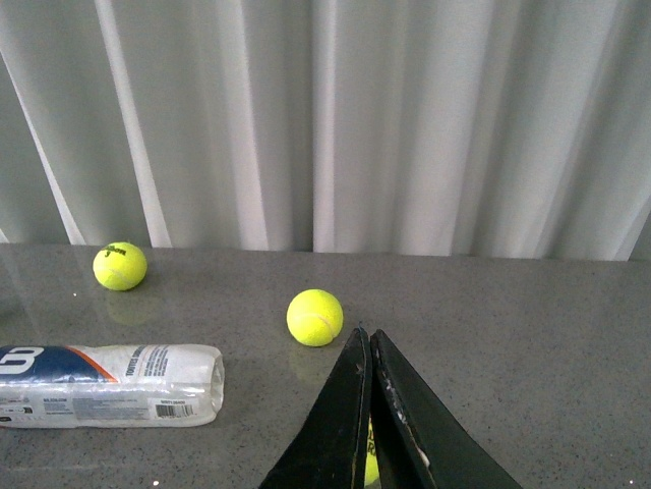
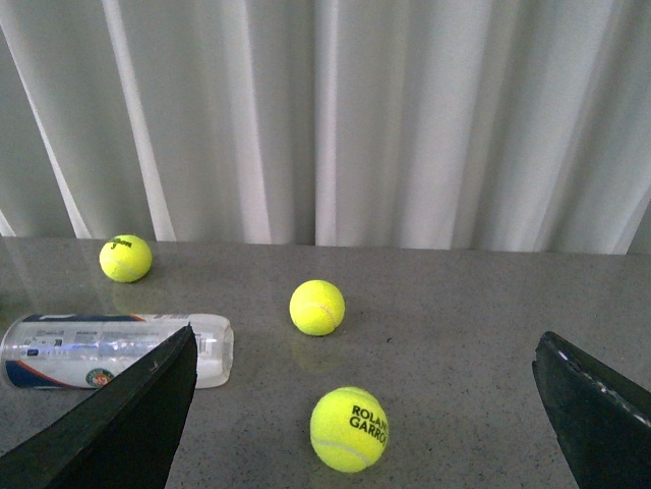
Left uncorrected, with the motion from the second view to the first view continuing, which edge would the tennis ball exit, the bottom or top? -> top
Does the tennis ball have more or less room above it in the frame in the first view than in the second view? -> less
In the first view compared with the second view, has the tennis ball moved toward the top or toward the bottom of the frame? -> toward the top
